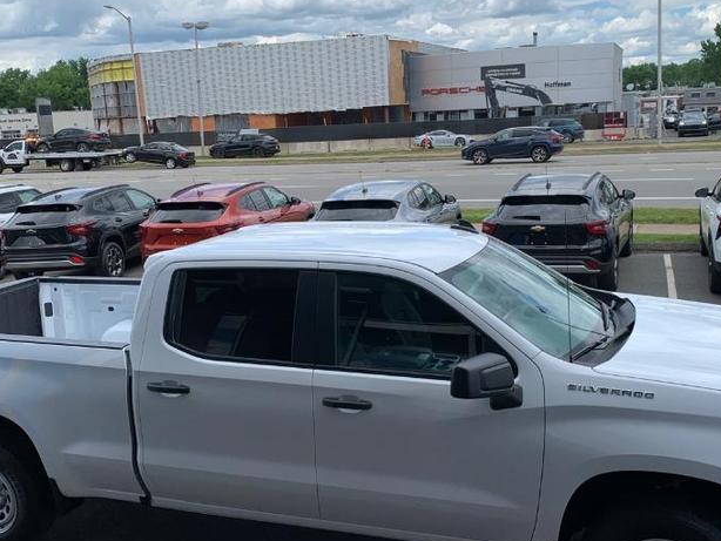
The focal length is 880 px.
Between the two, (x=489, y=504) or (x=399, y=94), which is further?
(x=399, y=94)

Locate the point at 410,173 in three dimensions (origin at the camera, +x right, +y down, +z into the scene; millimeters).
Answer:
(1899, -3706, 33315)

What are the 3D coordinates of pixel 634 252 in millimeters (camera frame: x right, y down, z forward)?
(4465, -288, 14221)

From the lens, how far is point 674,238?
14.6 m

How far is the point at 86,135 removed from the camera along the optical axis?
50775 millimetres

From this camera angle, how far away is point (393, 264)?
4.10 metres

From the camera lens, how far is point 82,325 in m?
6.21

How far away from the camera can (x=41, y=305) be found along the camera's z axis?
622cm

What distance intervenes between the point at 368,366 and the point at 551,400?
33.5 inches

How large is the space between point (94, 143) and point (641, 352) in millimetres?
49631

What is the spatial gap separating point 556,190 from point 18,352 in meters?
8.44

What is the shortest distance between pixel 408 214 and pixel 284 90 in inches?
2380

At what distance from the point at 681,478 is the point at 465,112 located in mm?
68936

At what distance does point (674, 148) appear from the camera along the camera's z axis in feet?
132

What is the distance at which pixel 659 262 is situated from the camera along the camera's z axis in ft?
44.1

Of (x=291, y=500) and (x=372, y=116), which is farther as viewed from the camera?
(x=372, y=116)

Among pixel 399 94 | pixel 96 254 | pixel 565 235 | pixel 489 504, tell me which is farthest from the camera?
pixel 399 94

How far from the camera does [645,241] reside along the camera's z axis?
14.5m

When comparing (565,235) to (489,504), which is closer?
(489,504)

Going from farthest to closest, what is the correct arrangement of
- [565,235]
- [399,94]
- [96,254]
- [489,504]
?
[399,94] → [96,254] → [565,235] → [489,504]

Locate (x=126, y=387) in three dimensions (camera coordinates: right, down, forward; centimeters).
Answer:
(-118, 59, 445)

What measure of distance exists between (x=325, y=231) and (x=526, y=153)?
109 feet

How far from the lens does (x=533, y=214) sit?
37.7 ft
